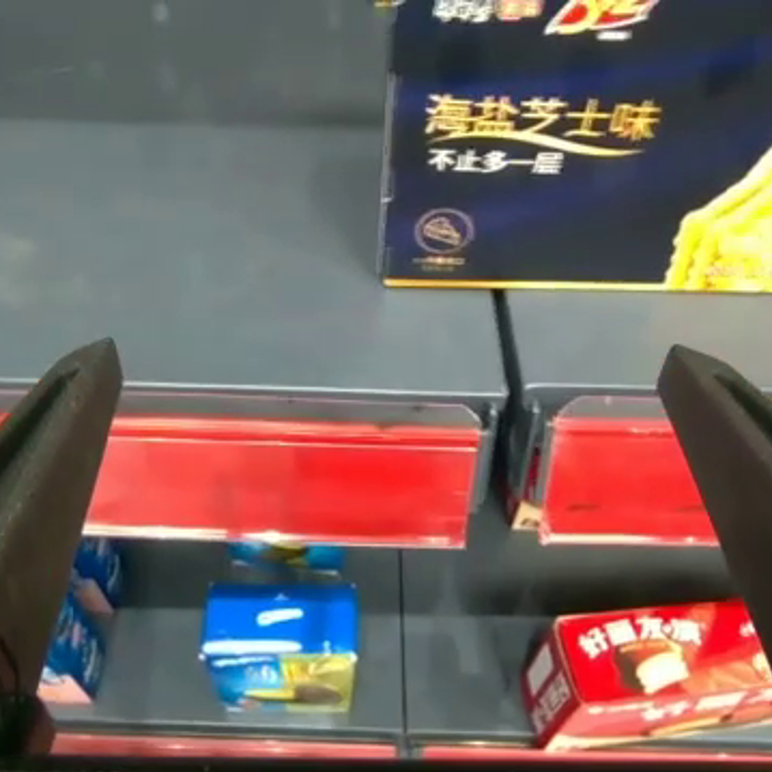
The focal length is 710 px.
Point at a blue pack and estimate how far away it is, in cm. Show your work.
Location: (278, 641)
Edge pixels: (203, 648), (355, 648)
Size in the image = 355 − 203 = 152 px
Actual size ≈ 9.5 cm
Distance = focal length × actual size ÷ size in the image = 710 × 9.5 ÷ 152 = 44.4 cm
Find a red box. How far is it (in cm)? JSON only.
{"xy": [646, 674], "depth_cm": 44.8}
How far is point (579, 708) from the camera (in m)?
0.45
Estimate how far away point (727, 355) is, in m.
0.21
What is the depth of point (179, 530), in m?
0.22
